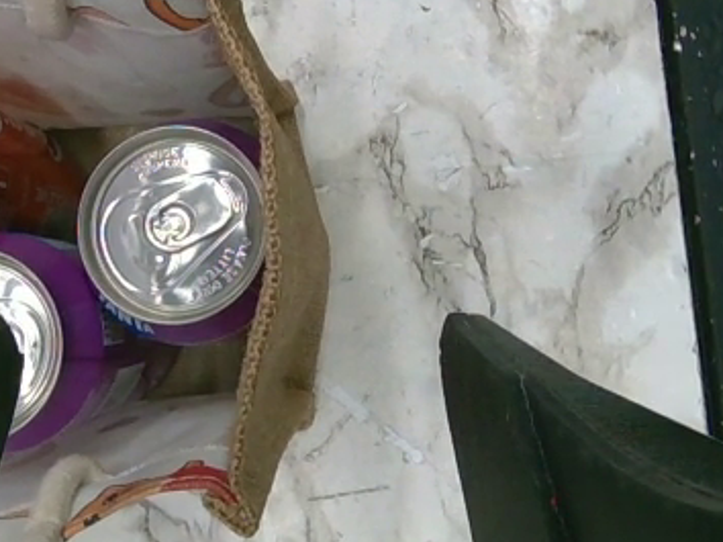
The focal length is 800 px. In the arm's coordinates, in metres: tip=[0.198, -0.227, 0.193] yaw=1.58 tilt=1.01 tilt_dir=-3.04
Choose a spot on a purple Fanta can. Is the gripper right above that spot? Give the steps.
Purple Fanta can: pixel (170, 213)
Where the gripper would land: (252, 333)
Error right in the image: about -0.028 m
Error up in the image: about 0.032 m
Image right, in the arm's axes = (cos(yaw), sin(yaw)) = (cos(1.58), sin(1.58)) = (-0.009, 1.000)
Image up, in the arm's axes = (-sin(yaw), cos(yaw)) = (-1.000, -0.009)
Move = error right * image right + error up * image up = -0.028 * (-0.009, 1.000) + 0.032 * (-1.000, -0.009) = (-0.032, -0.028) m
Target = tip + move = (0.198, -0.227) + (-0.032, -0.028) = (0.166, -0.255) m
Length of the move = sqrt((-0.032)^2 + (-0.028)^2) = 0.043 m
Lined up (within 0.02 m)? 0.043 >= 0.02, so no
